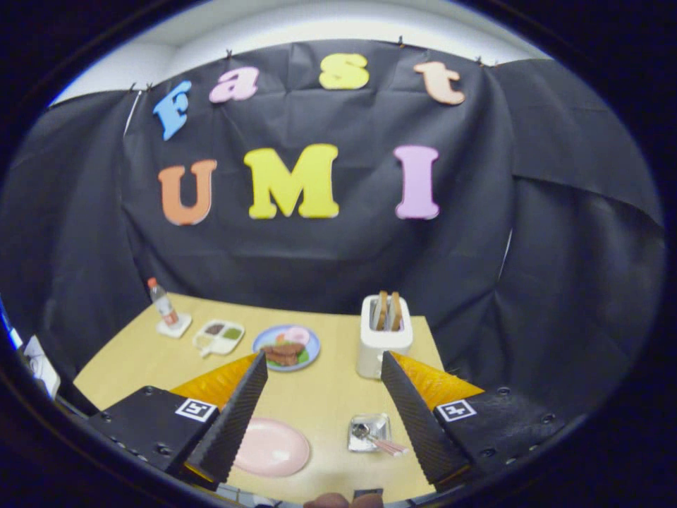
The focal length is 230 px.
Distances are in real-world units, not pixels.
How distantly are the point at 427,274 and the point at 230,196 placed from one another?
35.65 inches

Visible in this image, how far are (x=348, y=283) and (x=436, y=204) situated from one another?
20.20 inches

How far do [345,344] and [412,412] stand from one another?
23.95 inches

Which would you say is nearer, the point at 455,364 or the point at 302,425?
the point at 302,425

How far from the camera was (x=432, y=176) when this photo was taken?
788mm

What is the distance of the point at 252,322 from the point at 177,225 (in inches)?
26.79

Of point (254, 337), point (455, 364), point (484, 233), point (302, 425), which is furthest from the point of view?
point (455, 364)

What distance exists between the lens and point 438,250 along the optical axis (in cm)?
88.0

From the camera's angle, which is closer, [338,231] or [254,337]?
[254,337]

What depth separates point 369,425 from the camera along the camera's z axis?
34.9 centimetres

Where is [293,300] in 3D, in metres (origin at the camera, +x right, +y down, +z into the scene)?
(-0.201, 0.234, 0.992)

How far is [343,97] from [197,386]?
1.014 metres

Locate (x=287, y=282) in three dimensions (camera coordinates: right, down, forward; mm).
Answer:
(-219, 140, 968)

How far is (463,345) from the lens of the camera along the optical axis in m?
1.001

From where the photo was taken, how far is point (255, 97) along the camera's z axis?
71.9 cm

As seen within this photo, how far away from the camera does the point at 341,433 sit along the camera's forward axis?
0.339m

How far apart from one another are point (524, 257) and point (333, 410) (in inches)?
37.26

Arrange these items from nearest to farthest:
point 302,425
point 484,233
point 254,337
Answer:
point 302,425, point 254,337, point 484,233

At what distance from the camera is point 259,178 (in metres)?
0.844

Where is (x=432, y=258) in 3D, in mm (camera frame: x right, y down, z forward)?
(386, 19, 893)

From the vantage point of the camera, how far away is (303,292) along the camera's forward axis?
38.48 inches

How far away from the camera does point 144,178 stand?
852 millimetres

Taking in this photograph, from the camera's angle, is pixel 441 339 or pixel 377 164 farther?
pixel 441 339
